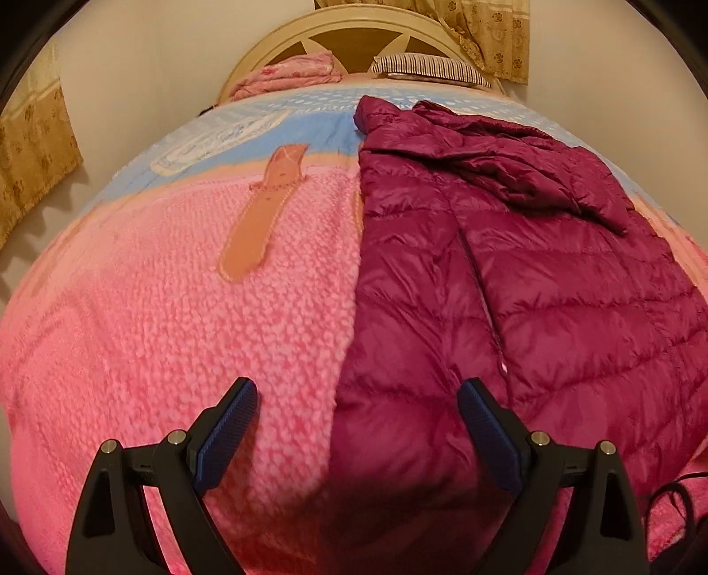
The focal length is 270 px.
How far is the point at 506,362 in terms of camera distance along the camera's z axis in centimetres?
11.1

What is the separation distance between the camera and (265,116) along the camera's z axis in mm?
518

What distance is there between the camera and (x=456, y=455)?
8.7 centimetres

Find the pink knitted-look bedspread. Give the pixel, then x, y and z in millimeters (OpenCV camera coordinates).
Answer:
(176, 332), at (-110, 18, 140)

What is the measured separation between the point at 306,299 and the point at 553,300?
5.74 inches

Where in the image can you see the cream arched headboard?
(354, 26)

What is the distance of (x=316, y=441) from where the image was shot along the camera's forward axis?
11.0 cm

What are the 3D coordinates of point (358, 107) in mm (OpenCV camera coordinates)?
(3, -274, 309)

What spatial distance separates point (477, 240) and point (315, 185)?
169 millimetres

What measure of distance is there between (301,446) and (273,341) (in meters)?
0.058

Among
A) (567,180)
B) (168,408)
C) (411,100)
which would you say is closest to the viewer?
(168,408)

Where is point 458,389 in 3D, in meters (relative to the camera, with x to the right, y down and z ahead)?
(0.042, 0.036, 0.103)

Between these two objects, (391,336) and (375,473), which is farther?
(391,336)

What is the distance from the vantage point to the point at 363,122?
299 mm

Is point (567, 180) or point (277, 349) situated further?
point (567, 180)

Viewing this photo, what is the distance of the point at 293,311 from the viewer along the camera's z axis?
0.503 feet

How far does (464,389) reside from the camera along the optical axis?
9.8 cm

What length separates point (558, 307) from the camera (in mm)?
123

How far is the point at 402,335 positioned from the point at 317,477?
7.4cm
